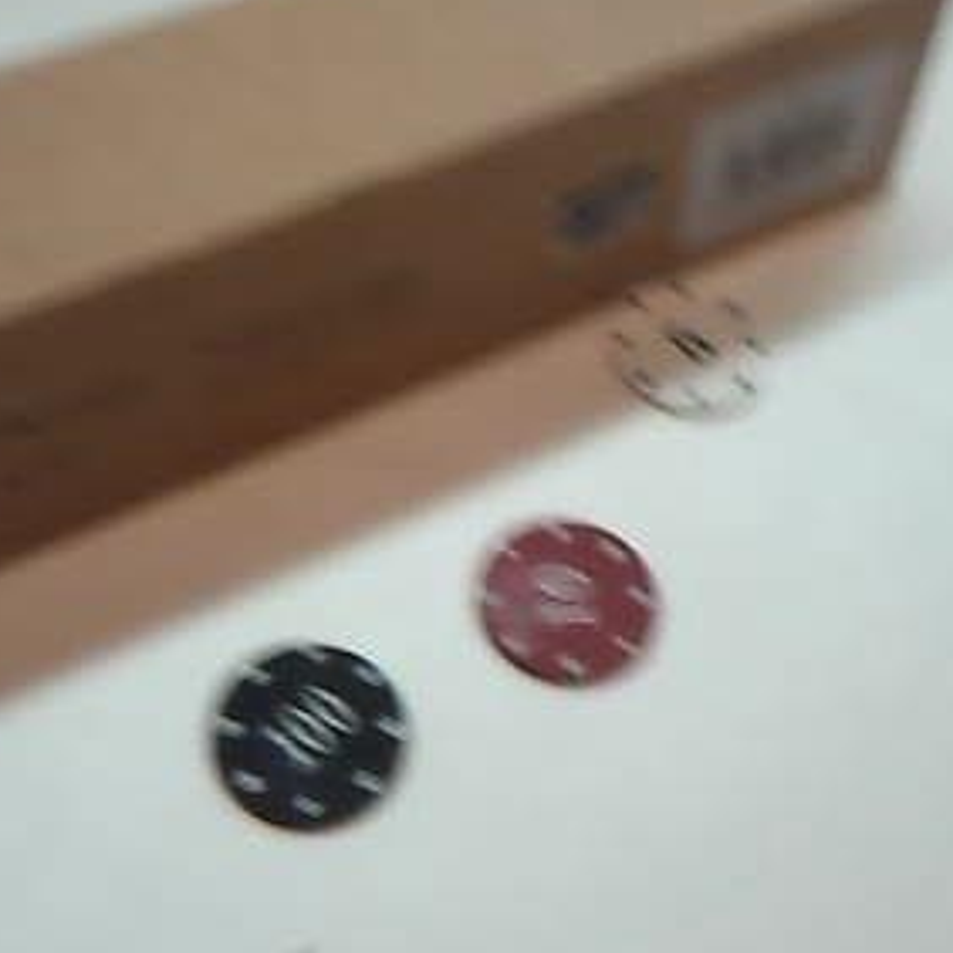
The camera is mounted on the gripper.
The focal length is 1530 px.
Find the true width of the black chip at [309, 728].
Answer:
3.6 cm
How wide should I open the fingers to get around the dark red chip at [562, 593]?
Answer:
3.7 cm
